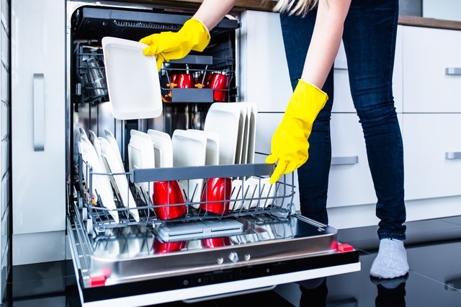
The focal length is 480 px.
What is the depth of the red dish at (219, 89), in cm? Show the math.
Endpoints: (219, 73), (216, 101)
Physical span ≈ 8.7 cm
Apparent span = sqrt((219 - 216)^2 + (101 - 73)^2) = 28 px
Depth = focal length * physical span / apparent span = 480 * 8.7 / 28 = 149.1 cm
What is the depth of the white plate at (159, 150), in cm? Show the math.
Endpoints: (157, 130), (166, 167)
Physical span ≈ 8.8 cm
Apparent span = sqrt((166 - 157)^2 + (167 - 130)^2) = 38 px
Depth = focal length * physical span / apparent span = 480 * 8.8 / 38 = 111.2 cm
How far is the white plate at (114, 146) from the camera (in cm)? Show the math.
Endpoints: (104, 130), (124, 167)
Physical span ≈ 10.0 cm
Apparent span = sqrt((124 - 104)^2 + (167 - 130)^2) = 42 px
Depth = focal length * physical span / apparent span = 480 * 10.0 / 42 = 114.3 cm
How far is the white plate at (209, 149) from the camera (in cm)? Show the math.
Endpoints: (199, 129), (217, 164)
Physical span ≈ 9.4 cm
Apparent span = sqrt((217 - 199)^2 + (164 - 129)^2) = 39 px
Depth = focal length * physical span / apparent span = 480 * 9.4 / 39 = 115.7 cm
